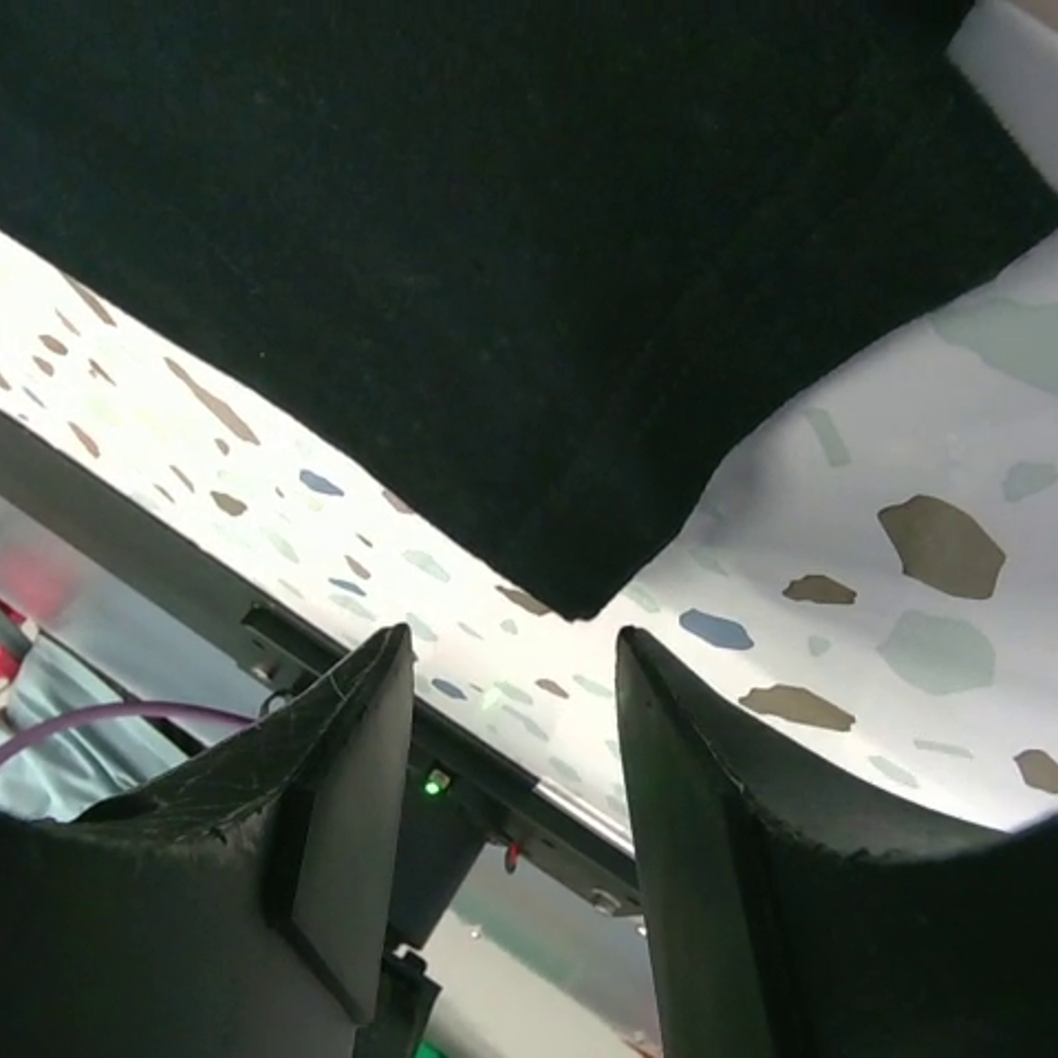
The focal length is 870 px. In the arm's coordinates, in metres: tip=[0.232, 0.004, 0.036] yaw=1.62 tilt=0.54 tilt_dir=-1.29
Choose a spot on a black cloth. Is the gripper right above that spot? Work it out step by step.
Black cloth: at (530, 247)
Spot straight below the gripper: (561, 570)
Error right in the image ≈ -0.012 m
Error up in the image ≈ 0.060 m
Image right, in the arm's axes = (cos(yaw), sin(yaw)) = (cos(1.62), sin(1.62)) = (-0.049, 0.999)
Image up, in the arm's axes = (-sin(yaw), cos(yaw)) = (-0.999, -0.049)
Move = error right × image right + error up × image up = -0.012 × (-0.049, 0.999) + 0.060 × (-0.999, -0.049) = (-0.059, -0.015) m
Target = tip + move = (0.232, 0.004) + (-0.059, -0.015) = (0.173, -0.011) m
Distance to move = √((-0.059)² + (-0.015)²) = 0.061 m
Lined up (within 0.02 m)? 0.061 ≥ 0.02, so no
